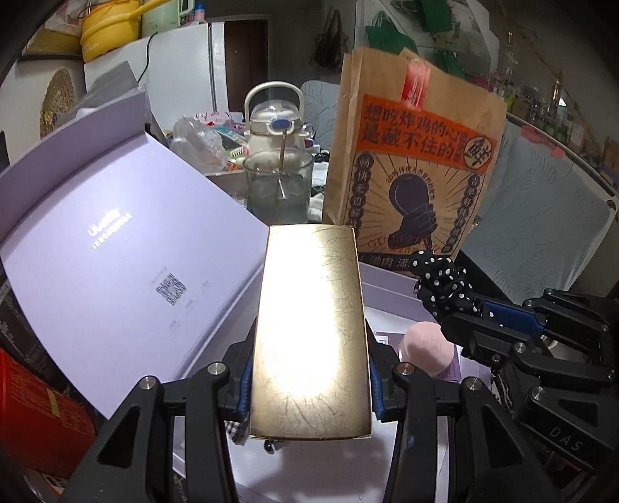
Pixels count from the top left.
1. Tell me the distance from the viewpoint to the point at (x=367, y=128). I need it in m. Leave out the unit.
0.152
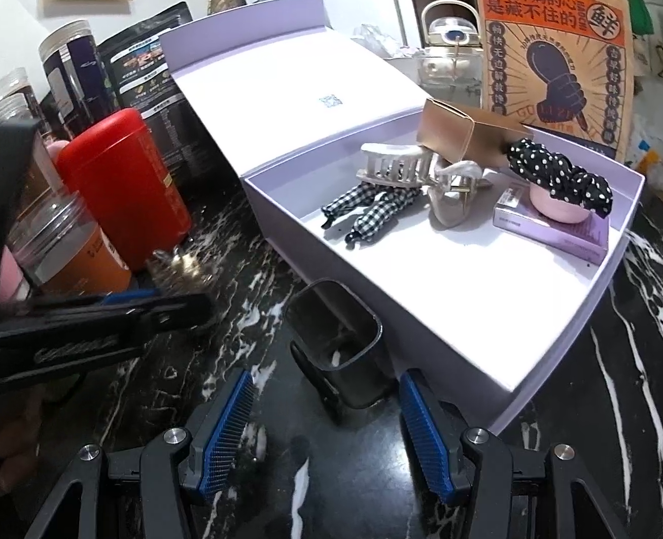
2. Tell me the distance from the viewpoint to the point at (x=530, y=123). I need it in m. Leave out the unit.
0.231
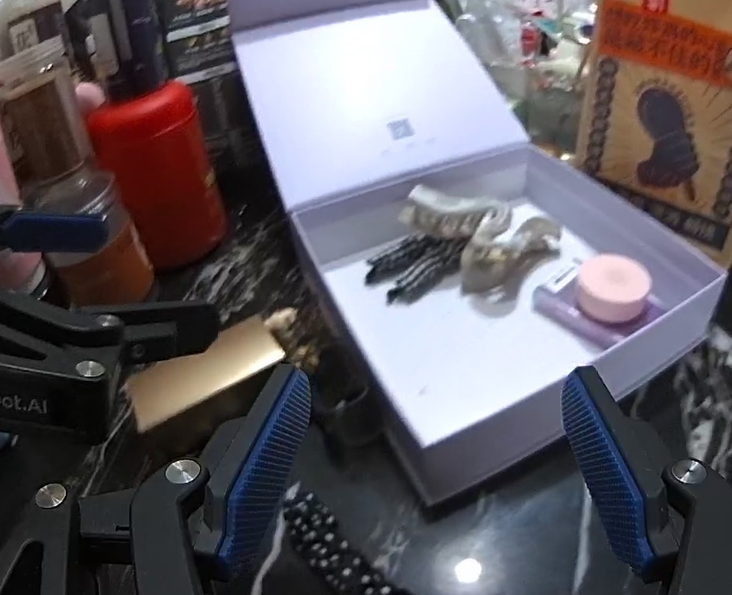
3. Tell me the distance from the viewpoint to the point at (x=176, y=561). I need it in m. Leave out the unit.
0.063
